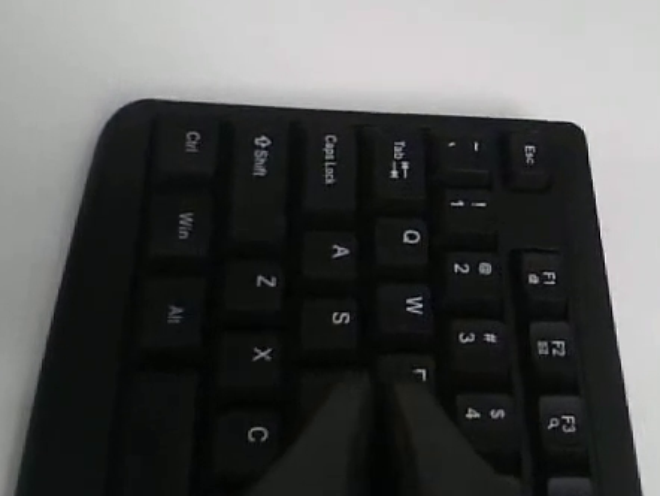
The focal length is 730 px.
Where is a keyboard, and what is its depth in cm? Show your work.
Location: (266, 253)
Edges: (40, 377), (610, 311)
Size in pixels = √((610 - 40)² + (377 - 311)²) = 574 px
Real size ≈ 14.5 cm
Depth = focal length · real size / size in pixels = 730 · 14.5 / 574 = 18.4 cm
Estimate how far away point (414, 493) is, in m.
0.078
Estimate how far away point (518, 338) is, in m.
0.190
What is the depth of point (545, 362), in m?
0.186
